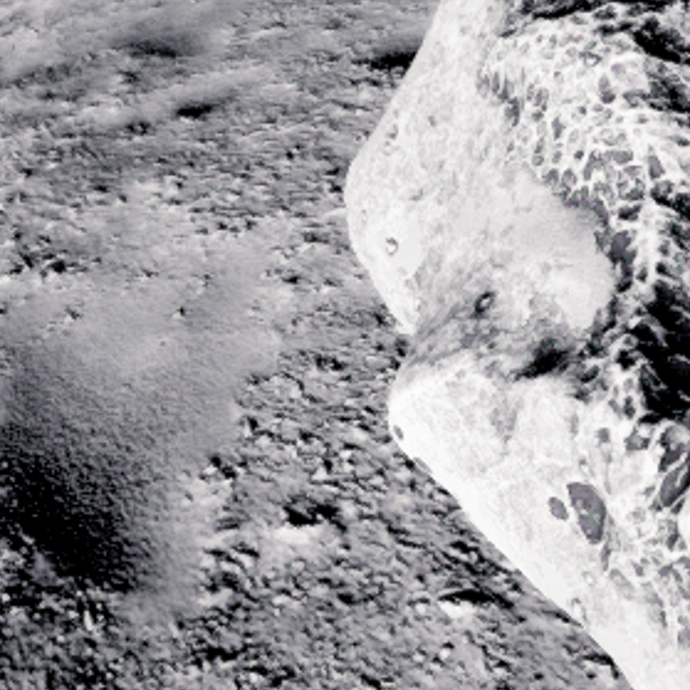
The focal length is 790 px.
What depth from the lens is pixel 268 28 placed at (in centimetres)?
554

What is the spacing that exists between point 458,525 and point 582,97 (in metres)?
1.27

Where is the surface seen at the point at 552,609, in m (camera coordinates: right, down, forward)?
(0.55, 0.68, 2.14)

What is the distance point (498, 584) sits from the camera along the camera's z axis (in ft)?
7.33

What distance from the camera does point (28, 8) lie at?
26.5ft

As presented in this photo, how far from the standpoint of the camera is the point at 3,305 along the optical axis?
3.95 meters

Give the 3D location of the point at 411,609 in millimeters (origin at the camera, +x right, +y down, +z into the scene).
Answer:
(191, 704, 2269)

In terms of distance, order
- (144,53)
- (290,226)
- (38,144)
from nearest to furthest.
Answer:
1. (290,226)
2. (38,144)
3. (144,53)

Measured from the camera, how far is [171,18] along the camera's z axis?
6326 mm

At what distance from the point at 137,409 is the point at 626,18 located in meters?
2.23

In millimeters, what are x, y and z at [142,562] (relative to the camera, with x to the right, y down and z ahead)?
(-625, 661, 2666)

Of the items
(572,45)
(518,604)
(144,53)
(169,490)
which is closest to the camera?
(572,45)

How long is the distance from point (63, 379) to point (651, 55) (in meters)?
2.60

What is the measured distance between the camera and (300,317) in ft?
10.6

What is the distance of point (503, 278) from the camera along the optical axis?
211cm

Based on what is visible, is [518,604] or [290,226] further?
[290,226]

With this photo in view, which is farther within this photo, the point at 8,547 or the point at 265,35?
the point at 265,35

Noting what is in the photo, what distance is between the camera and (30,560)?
9.25 feet

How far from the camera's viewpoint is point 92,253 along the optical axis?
4.03 metres

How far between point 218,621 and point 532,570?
0.93m

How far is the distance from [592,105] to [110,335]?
2.34 m

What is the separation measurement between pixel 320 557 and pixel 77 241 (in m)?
2.43

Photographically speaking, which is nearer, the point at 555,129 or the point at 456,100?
the point at 555,129
